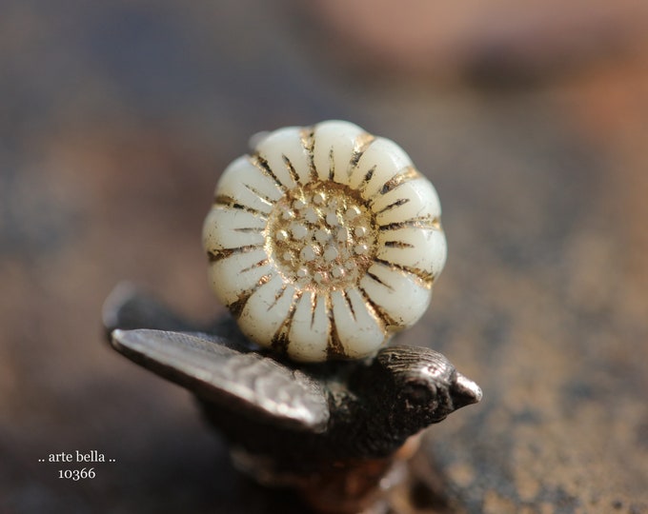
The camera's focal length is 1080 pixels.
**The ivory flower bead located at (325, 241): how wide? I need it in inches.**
About 0.5 in

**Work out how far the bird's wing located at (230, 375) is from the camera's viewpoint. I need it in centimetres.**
About 5.0 cm

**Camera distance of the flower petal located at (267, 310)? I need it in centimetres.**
About 5.5 cm

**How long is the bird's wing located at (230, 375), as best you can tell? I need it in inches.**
About 0.4 in

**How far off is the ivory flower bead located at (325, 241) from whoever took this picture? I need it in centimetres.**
About 5.5 cm

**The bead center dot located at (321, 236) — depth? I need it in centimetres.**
About 5.5 cm

